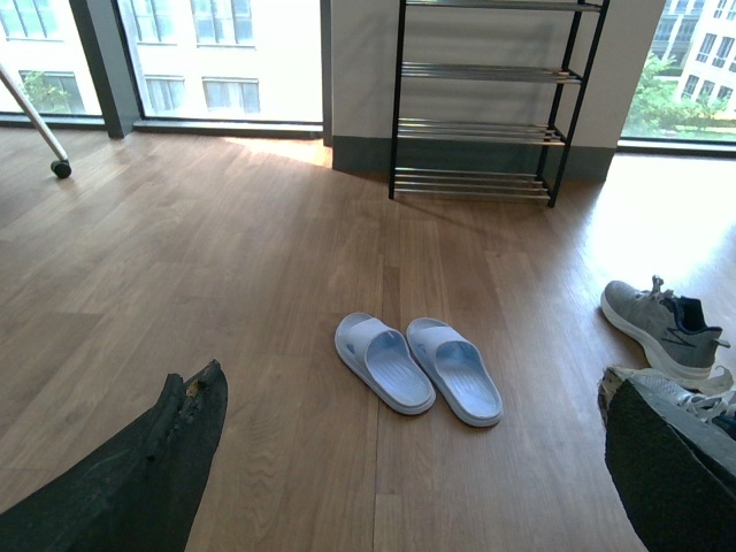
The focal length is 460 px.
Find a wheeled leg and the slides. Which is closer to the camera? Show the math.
Wheeled leg: pixel (62, 169), depth: about 152.2 cm
Slides: pixel (398, 376), depth: about 76.1 cm
Compare the depths: 76.1 < 152.2
Answer: slides
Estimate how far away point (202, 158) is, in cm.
170.6
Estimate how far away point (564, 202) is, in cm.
140.7
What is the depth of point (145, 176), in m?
1.537
